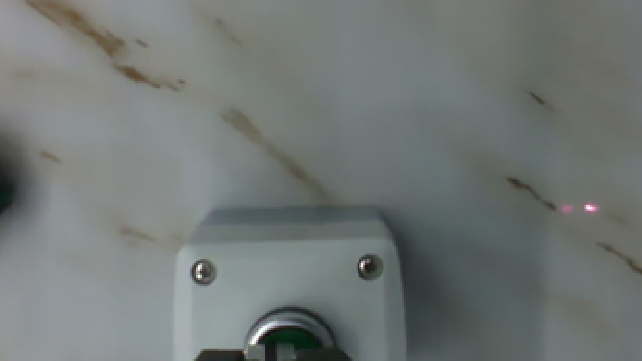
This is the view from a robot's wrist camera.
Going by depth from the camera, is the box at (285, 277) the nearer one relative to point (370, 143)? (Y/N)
Y
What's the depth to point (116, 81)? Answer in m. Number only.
0.328
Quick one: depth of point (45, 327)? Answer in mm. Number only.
339
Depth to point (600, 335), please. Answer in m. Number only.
0.342
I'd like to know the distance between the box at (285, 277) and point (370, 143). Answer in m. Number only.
0.088
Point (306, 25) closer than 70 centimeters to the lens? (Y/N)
Y
